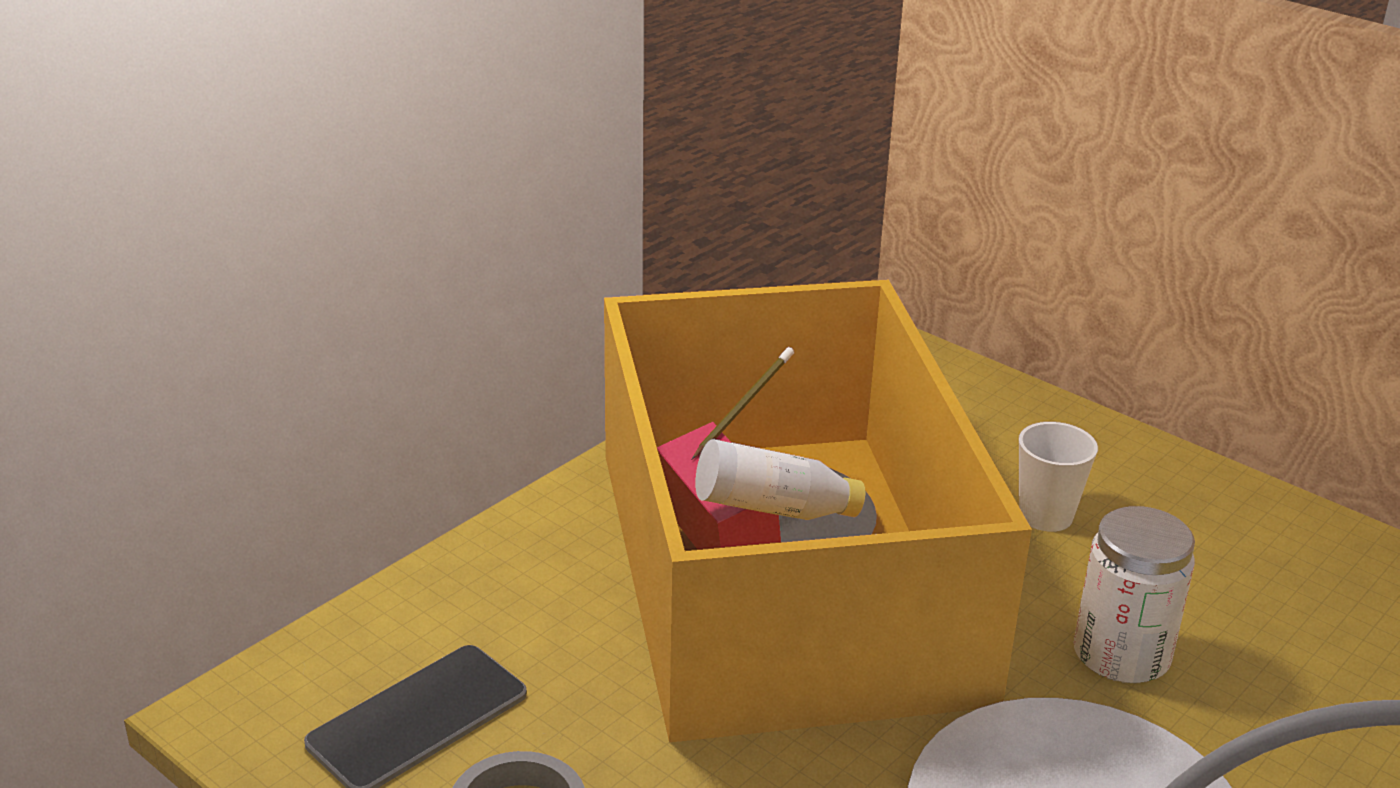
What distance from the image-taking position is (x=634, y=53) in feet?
6.133

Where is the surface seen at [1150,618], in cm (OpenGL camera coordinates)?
(34.2, -17.1, -124.0)

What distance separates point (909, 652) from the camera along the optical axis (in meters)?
1.209

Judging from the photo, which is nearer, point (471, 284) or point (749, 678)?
point (749, 678)

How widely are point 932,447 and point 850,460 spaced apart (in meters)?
0.186

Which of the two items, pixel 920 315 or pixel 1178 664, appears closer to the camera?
pixel 1178 664

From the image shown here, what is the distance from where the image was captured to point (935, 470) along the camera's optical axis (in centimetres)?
134.9

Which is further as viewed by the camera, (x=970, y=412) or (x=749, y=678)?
(x=970, y=412)

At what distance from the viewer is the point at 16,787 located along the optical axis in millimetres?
1580

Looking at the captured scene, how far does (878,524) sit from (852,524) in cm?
3.2

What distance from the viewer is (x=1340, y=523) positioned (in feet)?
4.818

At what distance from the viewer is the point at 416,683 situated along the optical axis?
4.104ft

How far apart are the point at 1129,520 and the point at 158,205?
2.887 feet

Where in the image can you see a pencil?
(745,400)

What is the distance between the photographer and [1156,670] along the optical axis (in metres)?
1.273

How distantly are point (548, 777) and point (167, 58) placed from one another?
0.708 metres

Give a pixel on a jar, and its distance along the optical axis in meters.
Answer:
[1134,594], 1.230 meters

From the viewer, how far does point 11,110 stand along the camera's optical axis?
4.325 feet

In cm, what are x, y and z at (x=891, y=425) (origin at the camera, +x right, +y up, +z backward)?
(17.2, -2.8, -147.0)
